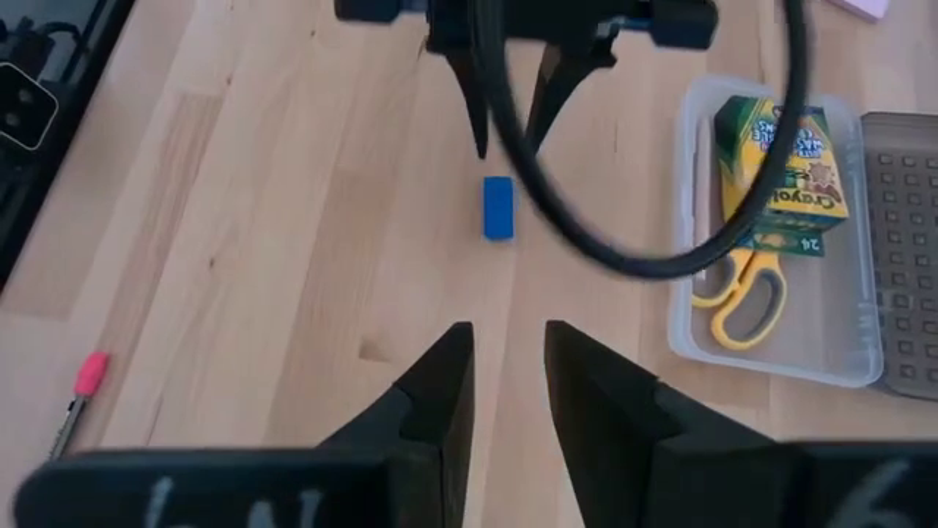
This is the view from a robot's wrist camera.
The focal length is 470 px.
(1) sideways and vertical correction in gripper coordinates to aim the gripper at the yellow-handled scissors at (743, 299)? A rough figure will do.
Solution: Right by 187 mm and down by 88 mm
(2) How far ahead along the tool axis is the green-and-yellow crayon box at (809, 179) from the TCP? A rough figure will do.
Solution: 236 mm
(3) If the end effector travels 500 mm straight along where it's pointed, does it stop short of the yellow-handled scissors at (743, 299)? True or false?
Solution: False
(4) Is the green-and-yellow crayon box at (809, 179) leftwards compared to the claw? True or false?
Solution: False
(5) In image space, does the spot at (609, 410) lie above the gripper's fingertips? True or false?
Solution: False
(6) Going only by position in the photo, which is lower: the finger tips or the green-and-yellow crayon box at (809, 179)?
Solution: The finger tips
